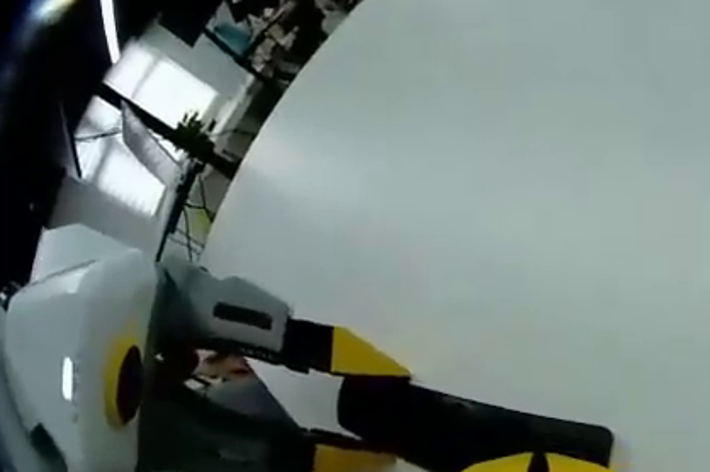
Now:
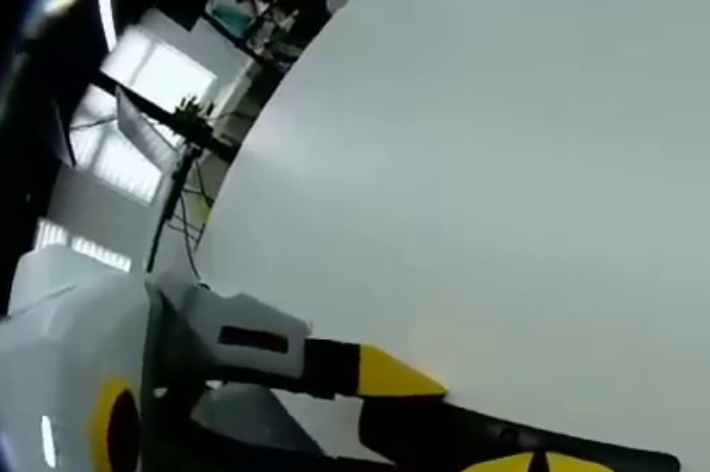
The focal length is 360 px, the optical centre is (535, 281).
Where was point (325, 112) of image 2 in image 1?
[321, 123]
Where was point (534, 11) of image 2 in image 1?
[508, 23]
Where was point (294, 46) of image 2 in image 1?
[293, 64]
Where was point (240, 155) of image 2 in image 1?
[241, 169]
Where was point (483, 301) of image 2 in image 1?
[446, 280]
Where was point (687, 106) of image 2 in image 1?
[635, 99]
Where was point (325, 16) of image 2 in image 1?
[321, 35]
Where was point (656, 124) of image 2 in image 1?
[606, 117]
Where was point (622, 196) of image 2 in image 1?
[571, 181]
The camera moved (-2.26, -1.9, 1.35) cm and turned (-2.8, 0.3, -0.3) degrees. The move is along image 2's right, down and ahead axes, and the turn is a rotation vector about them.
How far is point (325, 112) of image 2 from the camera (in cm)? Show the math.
In image 1: (321, 123)
Lens distortion: too large to triangulate
Estimated depth ≈ 32.8 cm
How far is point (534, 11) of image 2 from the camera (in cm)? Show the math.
In image 1: (508, 23)
Lens distortion: too large to triangulate
Estimated depth ≈ 23.1 cm
